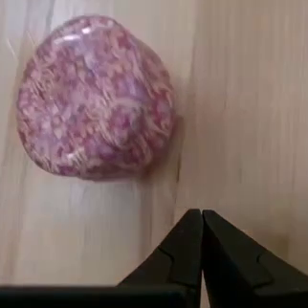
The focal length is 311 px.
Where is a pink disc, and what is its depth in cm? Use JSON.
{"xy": [96, 96], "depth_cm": 10.7}
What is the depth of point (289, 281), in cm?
6.0
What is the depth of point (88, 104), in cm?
10.8
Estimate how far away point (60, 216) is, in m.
0.163
